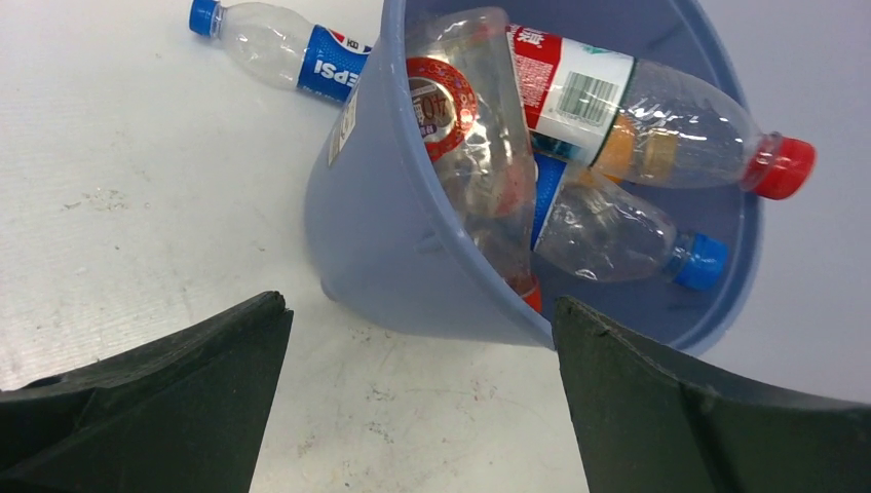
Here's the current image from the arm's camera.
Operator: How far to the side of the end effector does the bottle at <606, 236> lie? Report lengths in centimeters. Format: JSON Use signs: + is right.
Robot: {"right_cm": 9.9}
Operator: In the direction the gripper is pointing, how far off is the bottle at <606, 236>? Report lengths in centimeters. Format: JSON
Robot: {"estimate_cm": 8.0}
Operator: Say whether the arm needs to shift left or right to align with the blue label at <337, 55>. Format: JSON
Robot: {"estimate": "left"}
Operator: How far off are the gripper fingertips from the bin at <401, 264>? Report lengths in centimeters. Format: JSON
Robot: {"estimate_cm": 6.8}
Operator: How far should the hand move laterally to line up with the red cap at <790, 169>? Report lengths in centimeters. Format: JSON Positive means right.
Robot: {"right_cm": 18.5}
